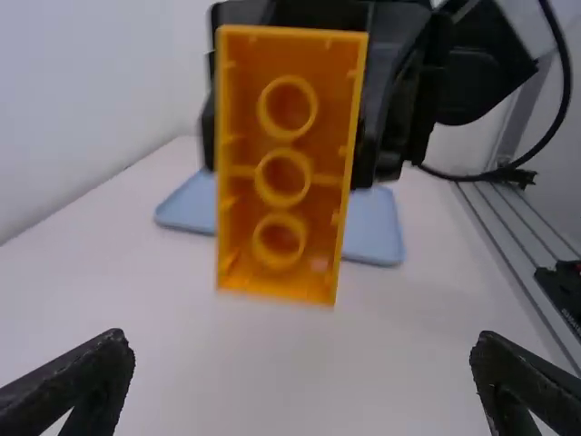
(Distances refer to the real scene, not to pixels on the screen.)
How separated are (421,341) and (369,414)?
11.5cm

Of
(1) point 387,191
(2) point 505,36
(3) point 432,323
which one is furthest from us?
(1) point 387,191

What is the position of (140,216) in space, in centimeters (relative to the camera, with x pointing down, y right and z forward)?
(-0.7, -24.4, 54.5)

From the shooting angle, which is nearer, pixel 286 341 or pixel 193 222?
pixel 286 341

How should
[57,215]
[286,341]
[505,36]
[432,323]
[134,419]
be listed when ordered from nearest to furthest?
1. [505,36]
2. [134,419]
3. [286,341]
4. [432,323]
5. [57,215]

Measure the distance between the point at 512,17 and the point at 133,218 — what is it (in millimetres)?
515

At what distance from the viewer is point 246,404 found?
29.9 cm

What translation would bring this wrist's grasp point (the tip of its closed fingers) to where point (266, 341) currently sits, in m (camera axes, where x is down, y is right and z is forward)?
(0.088, -0.033, 0.267)

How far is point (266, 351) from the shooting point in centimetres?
35.1

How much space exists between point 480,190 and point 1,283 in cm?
79.5

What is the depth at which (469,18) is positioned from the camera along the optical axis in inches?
7.67

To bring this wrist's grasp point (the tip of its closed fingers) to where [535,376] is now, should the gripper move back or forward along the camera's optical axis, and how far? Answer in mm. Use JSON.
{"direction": "back", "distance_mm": 24}

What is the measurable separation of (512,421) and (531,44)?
0.206 metres

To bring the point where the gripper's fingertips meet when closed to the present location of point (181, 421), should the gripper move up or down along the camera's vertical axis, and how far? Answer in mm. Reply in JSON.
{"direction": "down", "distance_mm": 125}

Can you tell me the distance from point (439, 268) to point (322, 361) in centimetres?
25.7

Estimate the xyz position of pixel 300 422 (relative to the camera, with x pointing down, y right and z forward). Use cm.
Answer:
(16.6, 0.1, 29.1)

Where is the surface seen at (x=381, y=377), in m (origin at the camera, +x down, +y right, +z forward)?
(0.150, 0.080, 0.339)

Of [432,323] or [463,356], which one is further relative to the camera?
[432,323]

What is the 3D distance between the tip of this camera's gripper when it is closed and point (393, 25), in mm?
104

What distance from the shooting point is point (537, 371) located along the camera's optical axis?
0.230ft

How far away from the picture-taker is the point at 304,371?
1.097ft

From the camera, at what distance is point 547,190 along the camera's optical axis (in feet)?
2.491

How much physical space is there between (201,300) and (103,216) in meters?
0.246

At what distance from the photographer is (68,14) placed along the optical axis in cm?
51.9

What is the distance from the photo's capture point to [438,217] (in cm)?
66.2

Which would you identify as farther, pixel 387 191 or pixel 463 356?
pixel 387 191

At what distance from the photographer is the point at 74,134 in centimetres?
56.9
